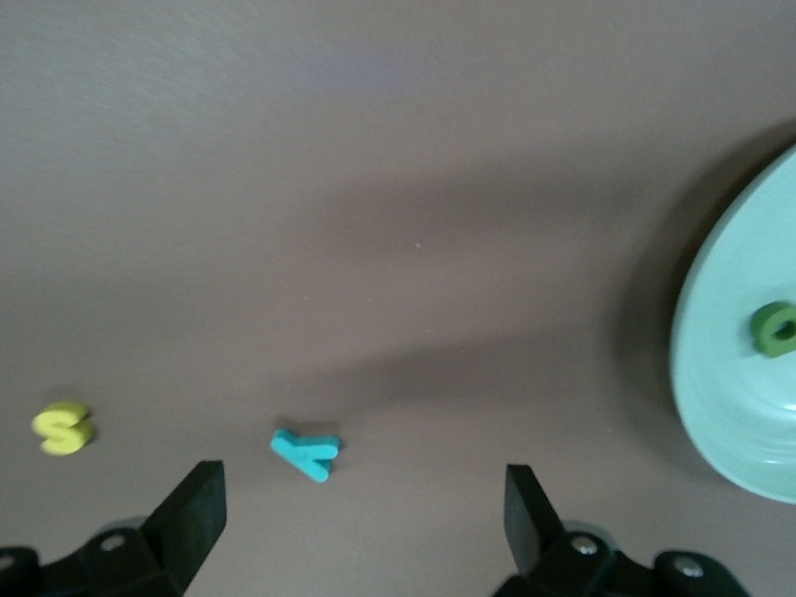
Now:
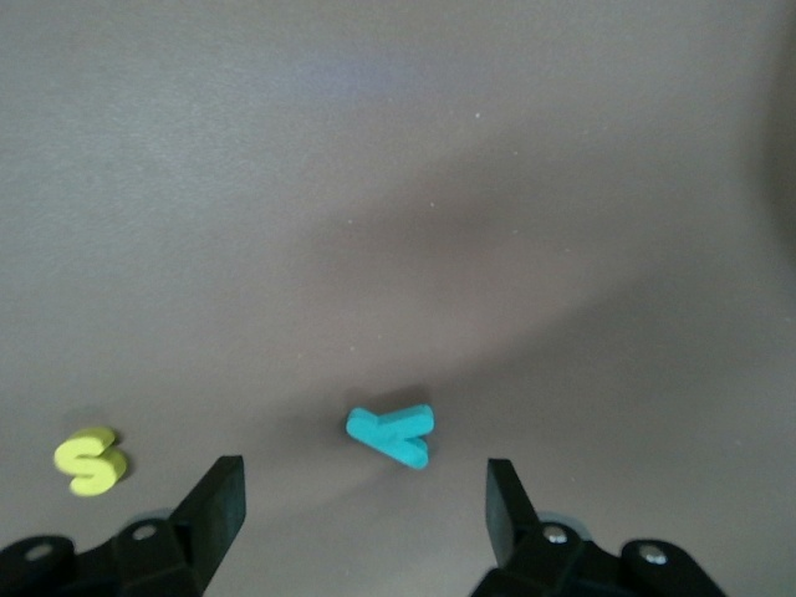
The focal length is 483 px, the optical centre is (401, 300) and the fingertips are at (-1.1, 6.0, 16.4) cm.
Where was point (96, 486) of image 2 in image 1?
[64, 448]
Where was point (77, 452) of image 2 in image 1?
[53, 421]
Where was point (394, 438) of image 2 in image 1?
[305, 457]
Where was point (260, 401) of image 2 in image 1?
[208, 409]
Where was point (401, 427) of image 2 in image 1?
[312, 450]
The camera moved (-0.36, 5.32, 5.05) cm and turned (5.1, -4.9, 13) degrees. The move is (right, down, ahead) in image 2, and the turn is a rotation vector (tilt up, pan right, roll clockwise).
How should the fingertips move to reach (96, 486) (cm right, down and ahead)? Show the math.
Same point in image 1: (64, 448)
Lens distortion: small
Without the rotation = (64, 448) rotated by (-5.1, 4.9, -13) degrees = (156, 555)
Shift in y = 555 - 486 = 69 px
Pixels from centre = 555 - 300 = 255 px
Depth = (focal length * move down - pixels from centre * move ahead) / shift = (483 * 5.32 - 255 * 5.05) / 69 = (2569.56 - 1287.75) / 69 = 1281.81 / 69 = 18.6 cm
Right of the camera: about -11.9 cm
Down from the camera: about 7.3 cm
Offset = (right, down, depth) - fingertips = (-11.9, 7.3, 18.6) - (-1.1, 6.0, 16.4) = (-10.8, 1.3, 2.2) cm
Would the fingertips close on that exact spot? no
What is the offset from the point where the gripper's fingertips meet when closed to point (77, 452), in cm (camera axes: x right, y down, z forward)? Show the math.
Same point in image 1: (53, 421)
Lens distortion: small
Without the rotation = (53, 421) rotated by (-5.1, 4.9, -13) degrees = (141, 530)
Shift in y = 530 - 452 = 78 px
Pixels from centre = 530 - 300 = 230 px
Depth = (focal length * move down - pixels from centre * move ahead) / shift = (483 * 5.32 - 230 * 5.05) / 78 = (2569.56 - 1161.5) / 78 = 1408.06 / 78 = 18.1 cm
Right of the camera: about -12.3 cm
Down from the camera: about 5.8 cm
Offset = (right, down, depth) - fingertips = (-12.3, 5.8, 18.1) - (-1.1, 6.0, 16.4) = (-11.2, -0.2, 1.7) cm
Would the fingertips close on that exact spot? no
